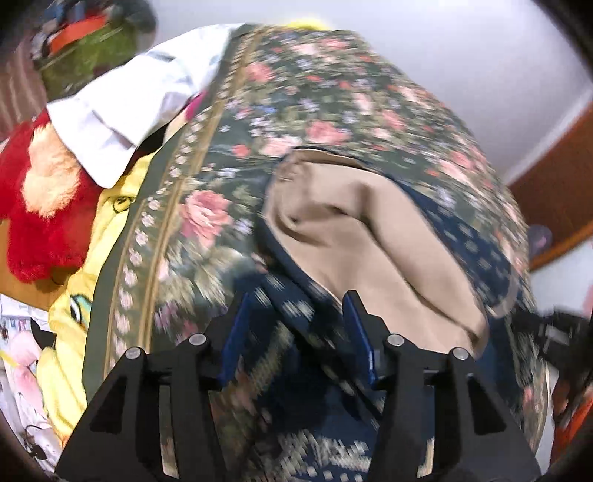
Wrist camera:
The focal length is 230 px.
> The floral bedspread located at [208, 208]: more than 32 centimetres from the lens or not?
No
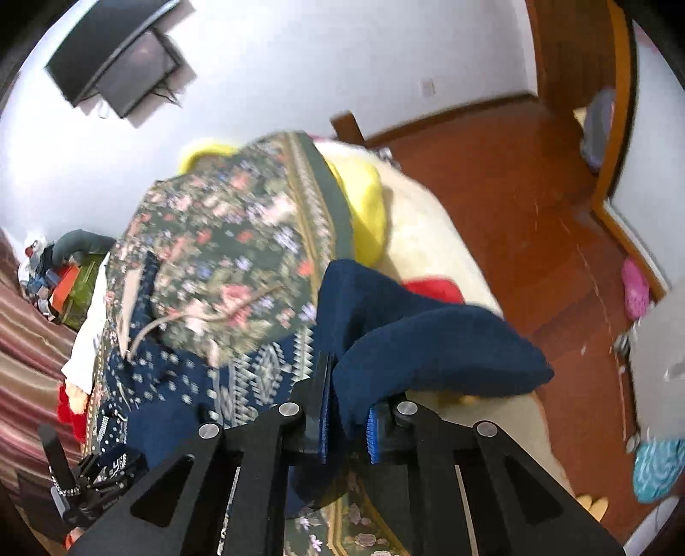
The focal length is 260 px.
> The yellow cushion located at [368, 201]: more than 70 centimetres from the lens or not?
No
